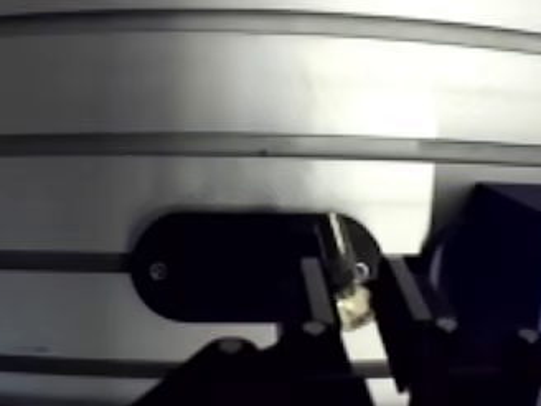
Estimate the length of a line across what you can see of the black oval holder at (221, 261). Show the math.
Actual size ≈ 4.5 cm
Edges: (230, 212), (230, 322)
Size in pixels = 322 - 212 = 110 px
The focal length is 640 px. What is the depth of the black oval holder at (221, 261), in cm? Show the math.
Depth = focal length · actual size / size in pixels = 640 · 4.5 / 110 = 26.2 cm
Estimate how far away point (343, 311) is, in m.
0.172
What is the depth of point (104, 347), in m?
0.274
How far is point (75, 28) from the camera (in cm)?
24.6
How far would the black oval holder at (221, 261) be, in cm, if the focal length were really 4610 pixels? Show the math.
Depth = focal length · actual size / size in pixels = 4610 · 4.5 / 110 = 188.6 cm
